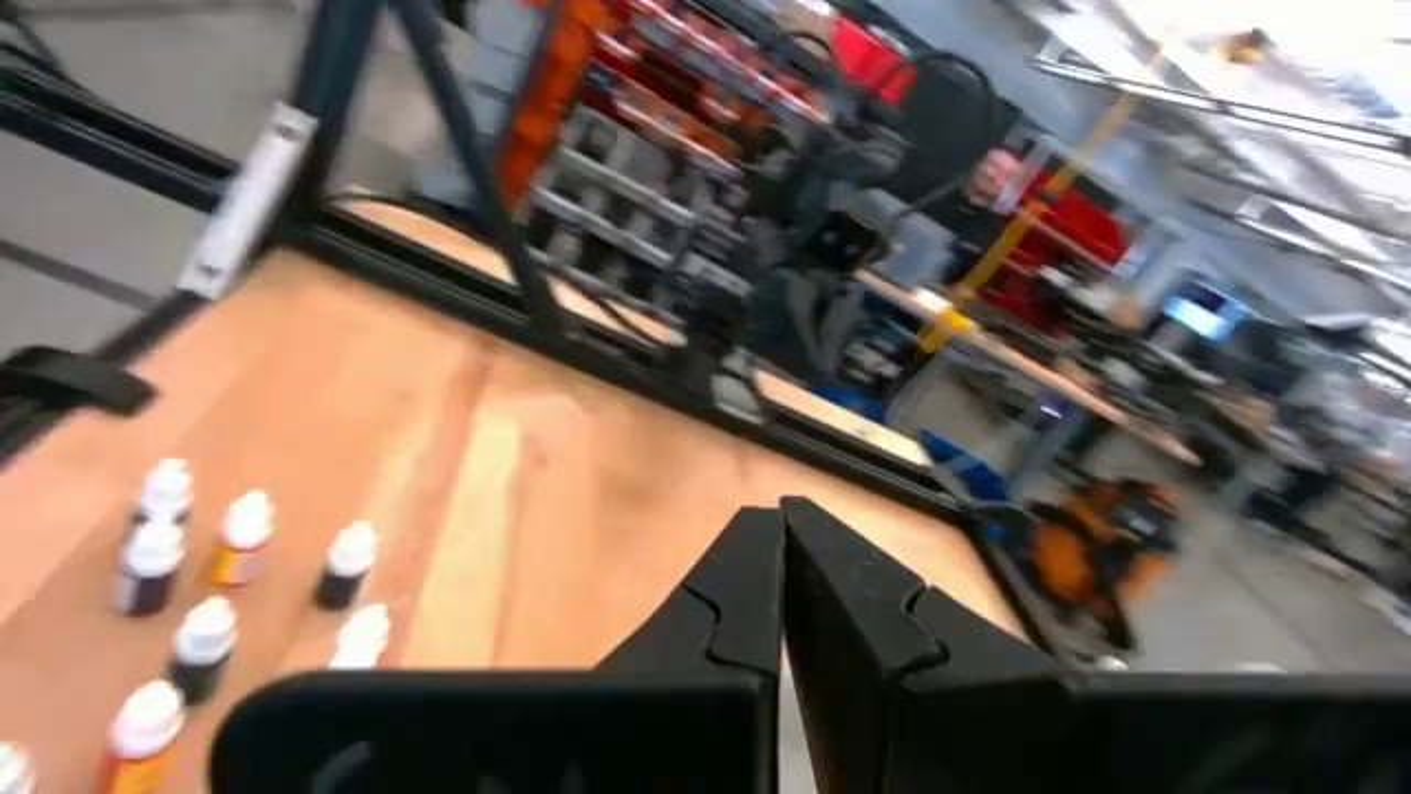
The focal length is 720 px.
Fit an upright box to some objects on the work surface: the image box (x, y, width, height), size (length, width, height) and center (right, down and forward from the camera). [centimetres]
small dropper bottle: [115, 518, 70, 100]; [1.8, 1.5, 4.3]; [-22.5, 7.2, 28.6] cm
small dropper bottle: [132, 459, 62, 70]; [1.9, 1.8, 4.6]; [-23.4, 5.2, 30.7] cm
small dropper bottle: [212, 490, 61, 97]; [1.9, 1.5, 4.5]; [-20.6, 6.6, 31.6] cm

